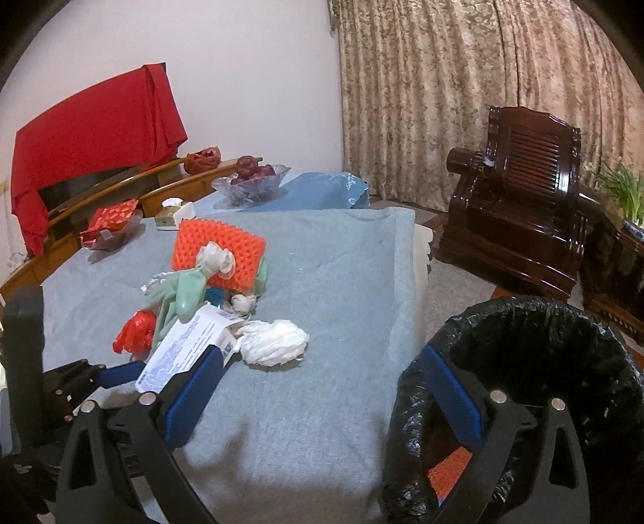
Pixel column 189, row 244 is further than pixel column 377, row 429 by how much?
Answer:
About 9.4 centimeters.
So which is further, pixel column 456, row 224 or pixel column 306, row 123?
Answer:
Pixel column 306, row 123.
Which of pixel column 322, row 284 and pixel column 285, row 124 is the camera farther from?
Answer:
Pixel column 285, row 124.
Is pixel column 327, row 157 out past 400 centimeters from the camera?
Answer:
No.
Any idea how far pixel column 327, row 157 is from pixel column 377, row 429?
Answer:
About 256.8 centimeters.
